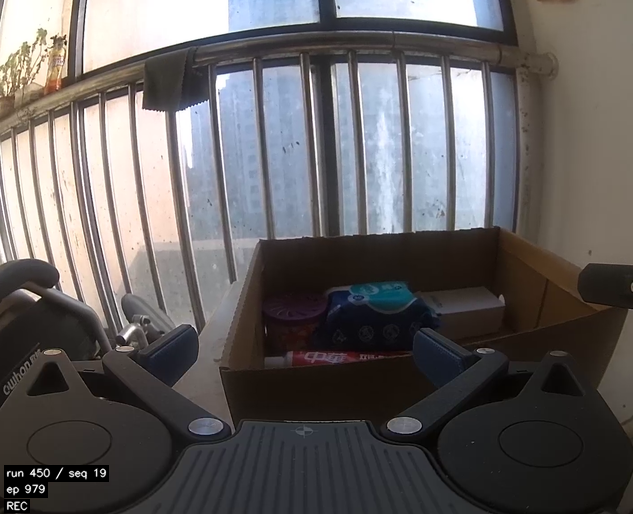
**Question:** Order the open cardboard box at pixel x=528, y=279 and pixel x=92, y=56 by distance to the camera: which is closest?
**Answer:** The open cardboard box at pixel x=528, y=279

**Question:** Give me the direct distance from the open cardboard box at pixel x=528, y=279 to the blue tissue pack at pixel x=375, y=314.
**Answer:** 169 mm

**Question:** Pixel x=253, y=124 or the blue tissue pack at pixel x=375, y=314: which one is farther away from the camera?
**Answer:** Pixel x=253, y=124

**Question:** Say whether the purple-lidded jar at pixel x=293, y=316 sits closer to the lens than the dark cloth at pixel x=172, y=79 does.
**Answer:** Yes

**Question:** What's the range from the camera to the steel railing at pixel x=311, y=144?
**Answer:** 748 mm

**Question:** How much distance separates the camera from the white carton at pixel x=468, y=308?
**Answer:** 325 mm

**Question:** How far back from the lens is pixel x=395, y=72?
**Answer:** 706 mm

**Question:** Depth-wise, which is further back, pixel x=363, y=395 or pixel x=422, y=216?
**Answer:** Pixel x=422, y=216

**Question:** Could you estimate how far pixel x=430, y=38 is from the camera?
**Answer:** 631 mm

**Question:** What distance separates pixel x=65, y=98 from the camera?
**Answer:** 695 mm

